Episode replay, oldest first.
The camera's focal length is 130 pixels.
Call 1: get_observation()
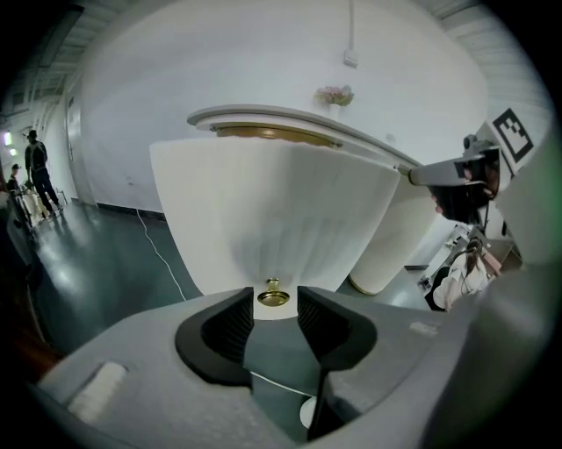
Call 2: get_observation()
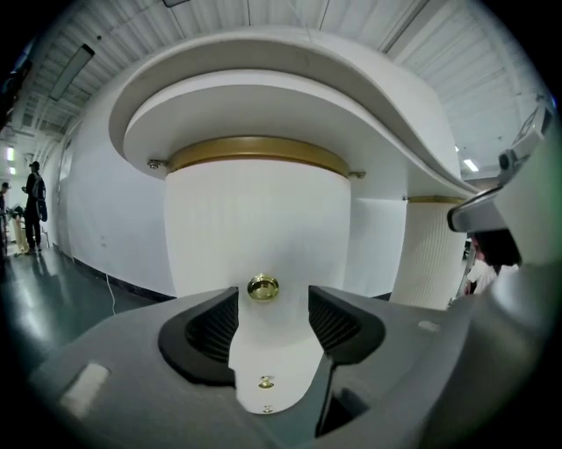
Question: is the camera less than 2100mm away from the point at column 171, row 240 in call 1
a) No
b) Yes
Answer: b

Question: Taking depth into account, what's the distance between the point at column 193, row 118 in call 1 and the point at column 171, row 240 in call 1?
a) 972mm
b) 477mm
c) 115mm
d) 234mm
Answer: a

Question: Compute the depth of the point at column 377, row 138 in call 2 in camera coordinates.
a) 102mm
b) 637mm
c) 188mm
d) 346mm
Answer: a

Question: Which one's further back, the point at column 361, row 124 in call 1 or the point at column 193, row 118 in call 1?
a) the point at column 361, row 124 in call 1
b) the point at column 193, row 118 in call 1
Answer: a

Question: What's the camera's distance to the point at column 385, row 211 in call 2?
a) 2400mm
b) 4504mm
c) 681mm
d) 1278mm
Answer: c

